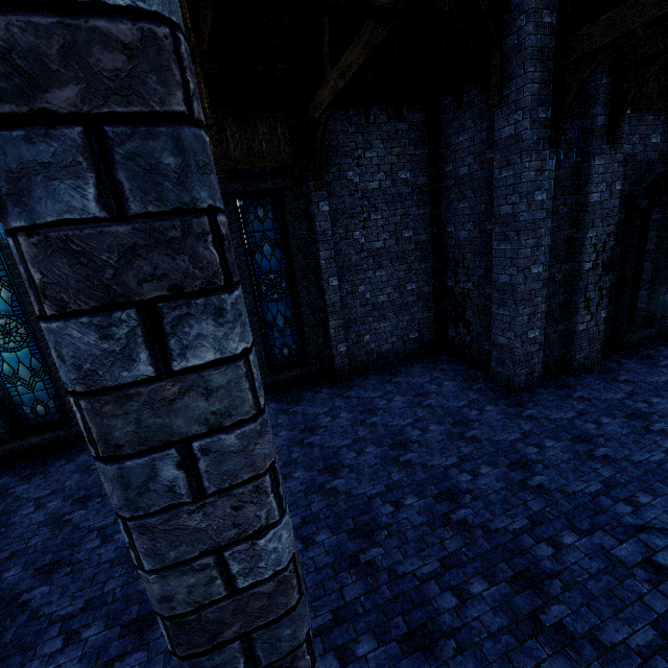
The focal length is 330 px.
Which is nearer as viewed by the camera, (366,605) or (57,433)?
(366,605)

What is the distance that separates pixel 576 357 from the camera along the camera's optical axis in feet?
27.7

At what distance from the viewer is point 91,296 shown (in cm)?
81

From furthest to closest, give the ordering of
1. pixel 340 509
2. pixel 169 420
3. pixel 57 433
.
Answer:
pixel 57 433 > pixel 340 509 > pixel 169 420

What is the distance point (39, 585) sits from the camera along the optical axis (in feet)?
15.7

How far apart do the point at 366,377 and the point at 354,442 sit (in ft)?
10.2

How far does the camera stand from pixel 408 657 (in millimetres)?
3471

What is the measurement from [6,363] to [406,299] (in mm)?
10135

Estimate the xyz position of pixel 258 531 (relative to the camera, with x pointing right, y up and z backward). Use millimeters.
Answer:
(-253, -662, -1118)

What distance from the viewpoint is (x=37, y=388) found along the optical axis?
25.9 feet

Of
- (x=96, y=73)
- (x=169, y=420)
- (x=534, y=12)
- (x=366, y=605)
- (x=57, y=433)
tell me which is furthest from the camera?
(x=57, y=433)

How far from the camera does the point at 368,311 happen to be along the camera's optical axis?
388 inches

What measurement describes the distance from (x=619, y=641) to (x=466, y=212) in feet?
26.9

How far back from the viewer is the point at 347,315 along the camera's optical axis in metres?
9.64

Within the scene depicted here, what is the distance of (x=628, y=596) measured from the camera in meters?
3.74

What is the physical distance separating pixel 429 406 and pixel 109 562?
6613 mm

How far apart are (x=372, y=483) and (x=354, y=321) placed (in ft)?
16.2

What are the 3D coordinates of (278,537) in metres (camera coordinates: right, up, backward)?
(-0.19, -0.71, -1.16)

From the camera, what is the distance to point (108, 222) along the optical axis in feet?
2.57

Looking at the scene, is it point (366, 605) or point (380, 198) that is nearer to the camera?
point (366, 605)

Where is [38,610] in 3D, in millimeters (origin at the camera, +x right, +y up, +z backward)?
(-3938, -3674, -4445)

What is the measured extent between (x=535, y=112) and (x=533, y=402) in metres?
5.94

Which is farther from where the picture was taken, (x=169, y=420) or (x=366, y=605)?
(x=366, y=605)
